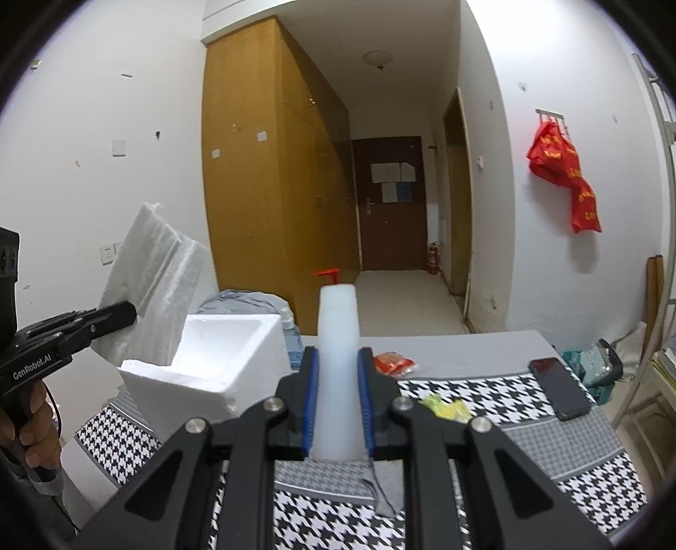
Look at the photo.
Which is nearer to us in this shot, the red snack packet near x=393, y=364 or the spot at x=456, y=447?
spot at x=456, y=447
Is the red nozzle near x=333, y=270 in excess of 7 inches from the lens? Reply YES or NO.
YES
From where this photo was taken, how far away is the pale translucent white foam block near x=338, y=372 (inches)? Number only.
4.6
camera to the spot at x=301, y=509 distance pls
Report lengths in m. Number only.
0.212
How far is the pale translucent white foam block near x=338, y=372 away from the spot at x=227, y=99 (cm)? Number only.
186.3
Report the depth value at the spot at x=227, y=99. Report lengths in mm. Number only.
1255
